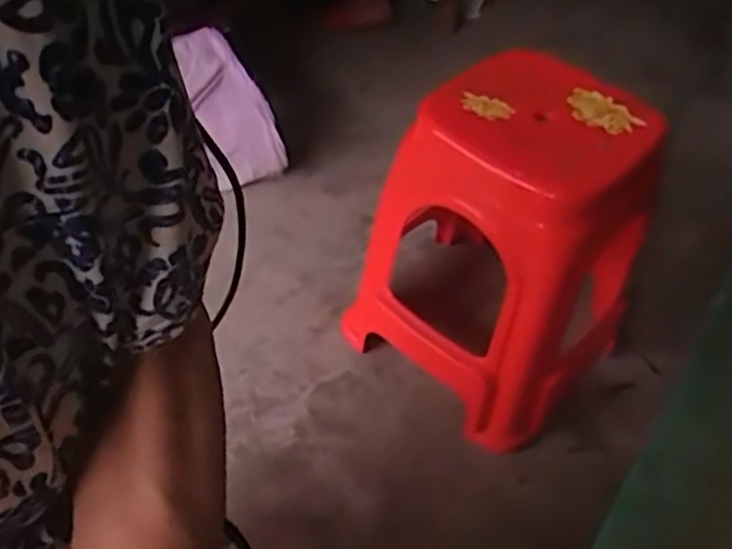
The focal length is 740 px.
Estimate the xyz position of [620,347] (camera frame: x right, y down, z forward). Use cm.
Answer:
(46.5, 13.3, 135.5)

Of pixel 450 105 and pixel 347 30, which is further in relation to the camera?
pixel 347 30

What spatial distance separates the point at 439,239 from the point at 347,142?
38.3 cm

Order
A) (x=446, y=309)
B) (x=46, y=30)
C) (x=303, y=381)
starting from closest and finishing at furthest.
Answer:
(x=46, y=30), (x=303, y=381), (x=446, y=309)

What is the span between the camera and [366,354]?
4.178ft

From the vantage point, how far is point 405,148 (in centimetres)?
108.4

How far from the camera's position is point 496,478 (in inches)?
44.30

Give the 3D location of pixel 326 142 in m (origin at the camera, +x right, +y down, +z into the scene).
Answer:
(-0.093, -0.306, 1.732)

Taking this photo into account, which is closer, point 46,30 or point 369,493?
point 46,30

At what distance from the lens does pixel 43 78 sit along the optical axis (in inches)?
8.83

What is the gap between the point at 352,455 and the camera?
3.725 feet

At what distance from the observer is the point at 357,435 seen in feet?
3.81

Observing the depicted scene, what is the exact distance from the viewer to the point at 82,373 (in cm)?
32.9

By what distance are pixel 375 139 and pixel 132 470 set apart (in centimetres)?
147.3

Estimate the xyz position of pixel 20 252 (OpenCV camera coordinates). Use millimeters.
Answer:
(-123, -8, 265)

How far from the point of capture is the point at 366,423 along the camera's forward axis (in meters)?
1.17

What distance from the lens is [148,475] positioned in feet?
1.04

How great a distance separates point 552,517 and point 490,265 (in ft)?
1.61

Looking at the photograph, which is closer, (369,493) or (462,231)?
(369,493)

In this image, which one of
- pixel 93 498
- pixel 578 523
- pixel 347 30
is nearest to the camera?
pixel 93 498

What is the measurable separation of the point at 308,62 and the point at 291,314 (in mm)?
907

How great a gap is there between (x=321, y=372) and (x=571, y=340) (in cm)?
45.7

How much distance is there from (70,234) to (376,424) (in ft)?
3.13
